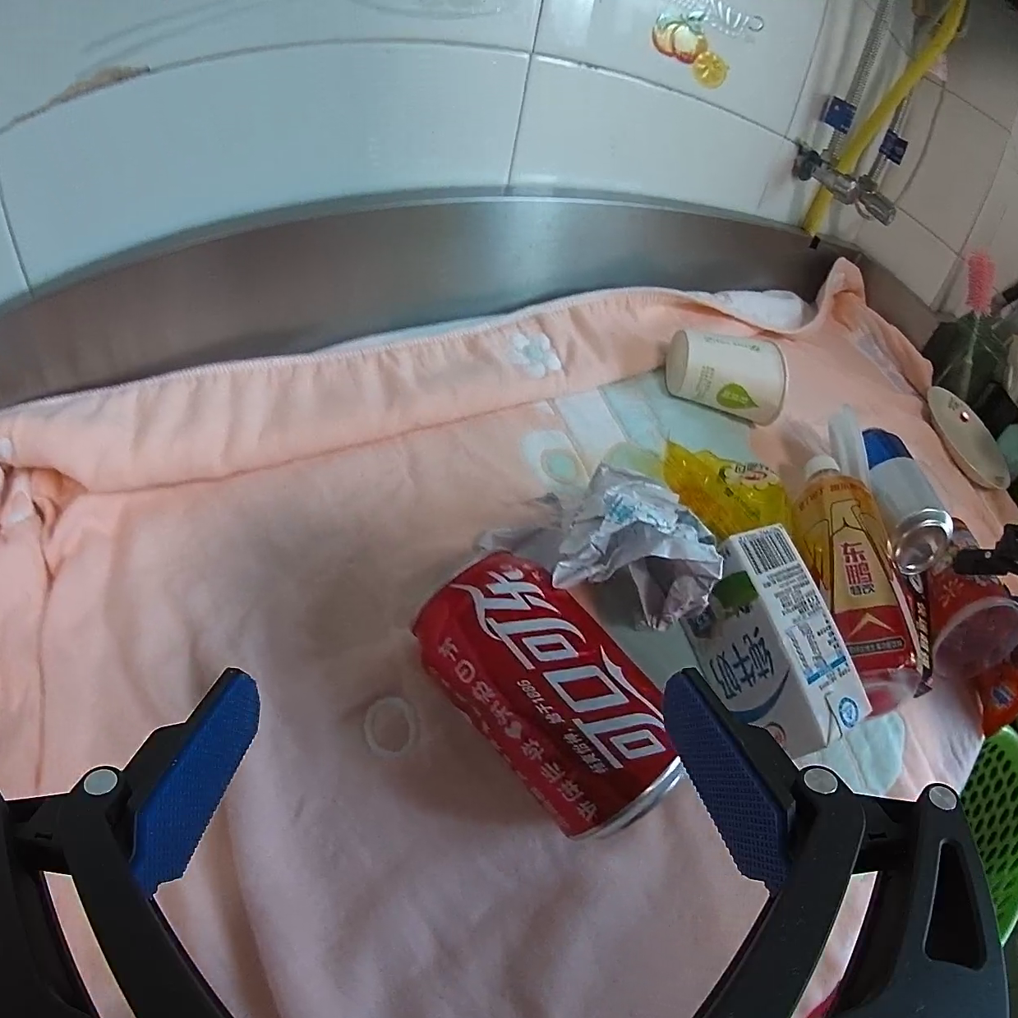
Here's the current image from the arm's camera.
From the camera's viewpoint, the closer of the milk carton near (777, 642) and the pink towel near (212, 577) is the milk carton.
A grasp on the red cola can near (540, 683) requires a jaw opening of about 6 centimeters.
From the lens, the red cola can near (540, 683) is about 16 centimeters away.
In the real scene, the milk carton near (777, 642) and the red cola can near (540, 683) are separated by 11 centimeters, point to point.
